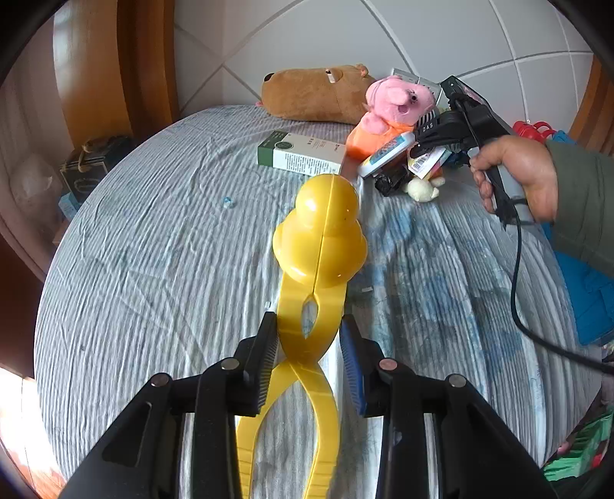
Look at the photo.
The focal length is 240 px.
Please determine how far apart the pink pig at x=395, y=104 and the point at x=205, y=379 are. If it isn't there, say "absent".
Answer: 411 mm
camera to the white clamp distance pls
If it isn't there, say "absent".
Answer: absent
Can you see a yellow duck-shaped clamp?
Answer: yes
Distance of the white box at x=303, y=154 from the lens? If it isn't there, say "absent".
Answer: 349 mm
